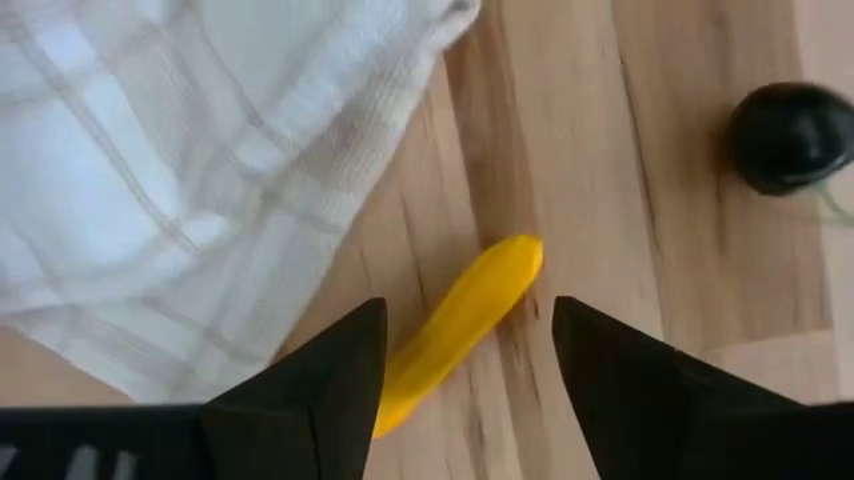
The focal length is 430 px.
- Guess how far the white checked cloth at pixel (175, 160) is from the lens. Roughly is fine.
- 90 millimetres
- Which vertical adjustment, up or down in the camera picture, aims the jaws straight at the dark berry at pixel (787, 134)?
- up
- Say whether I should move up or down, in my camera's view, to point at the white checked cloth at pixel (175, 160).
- up
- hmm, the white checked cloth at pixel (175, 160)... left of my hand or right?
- left
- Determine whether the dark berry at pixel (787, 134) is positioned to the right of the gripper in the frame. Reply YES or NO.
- YES
